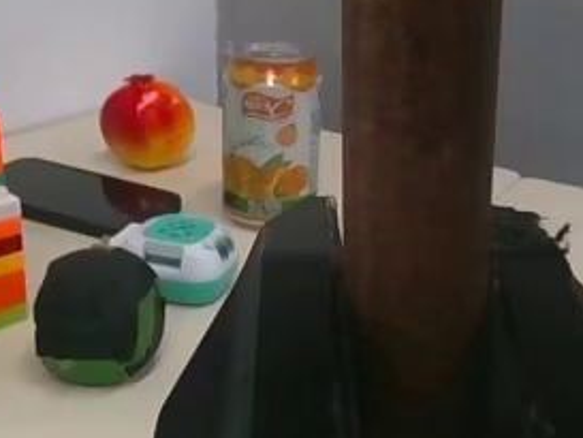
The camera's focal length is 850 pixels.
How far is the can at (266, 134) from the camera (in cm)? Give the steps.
True size: about 6.3 cm
Edges: (223, 134), (319, 134)
Size in the image = 319 - 223 = 96 px
Distance from the camera = focal length * true size / size in the image = 850 * 6.3 / 96 = 55.8 cm
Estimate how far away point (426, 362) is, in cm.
7.1
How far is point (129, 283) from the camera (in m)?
0.372
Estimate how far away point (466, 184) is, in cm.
6.8
